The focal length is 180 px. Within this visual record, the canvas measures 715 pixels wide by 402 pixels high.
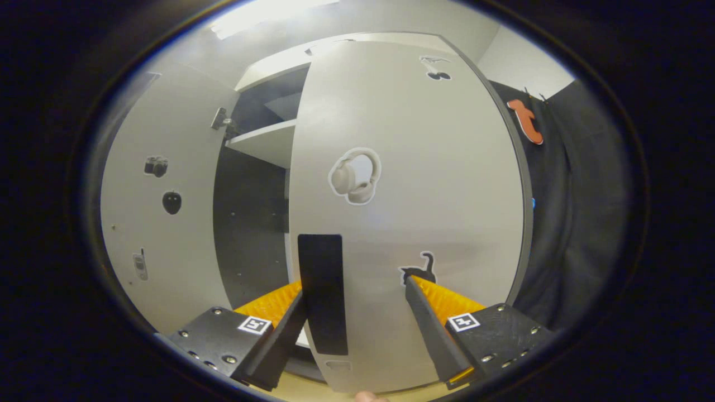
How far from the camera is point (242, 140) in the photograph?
28.8 cm

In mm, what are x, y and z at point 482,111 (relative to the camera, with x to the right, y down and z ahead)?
(158, -135, 159)

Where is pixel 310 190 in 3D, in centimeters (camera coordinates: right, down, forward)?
(-4.6, -1.5, 16.3)

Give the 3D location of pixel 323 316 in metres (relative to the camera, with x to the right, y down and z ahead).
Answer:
(-0.028, 0.099, 0.112)

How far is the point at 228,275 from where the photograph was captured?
0.27 metres

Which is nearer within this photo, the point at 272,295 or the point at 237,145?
the point at 272,295

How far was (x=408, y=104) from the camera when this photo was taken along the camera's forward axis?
6.52 inches

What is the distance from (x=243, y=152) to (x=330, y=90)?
298mm

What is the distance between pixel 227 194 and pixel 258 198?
0.347 feet

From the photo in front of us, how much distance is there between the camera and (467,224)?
0.495 ft

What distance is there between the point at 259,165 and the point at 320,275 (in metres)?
0.42

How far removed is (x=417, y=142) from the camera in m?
0.16

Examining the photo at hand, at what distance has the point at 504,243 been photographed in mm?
145

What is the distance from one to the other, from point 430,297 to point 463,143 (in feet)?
0.55

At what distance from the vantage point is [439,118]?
162 mm

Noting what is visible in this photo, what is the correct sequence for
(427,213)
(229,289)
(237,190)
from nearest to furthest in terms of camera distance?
(427,213) < (229,289) < (237,190)

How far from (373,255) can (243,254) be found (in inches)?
13.39

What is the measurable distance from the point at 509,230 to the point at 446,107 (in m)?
0.17

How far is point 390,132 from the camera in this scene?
16.4 cm

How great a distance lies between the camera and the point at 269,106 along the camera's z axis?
388 millimetres

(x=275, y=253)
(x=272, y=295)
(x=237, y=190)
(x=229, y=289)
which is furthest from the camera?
(x=275, y=253)

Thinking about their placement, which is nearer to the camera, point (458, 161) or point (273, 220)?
point (458, 161)
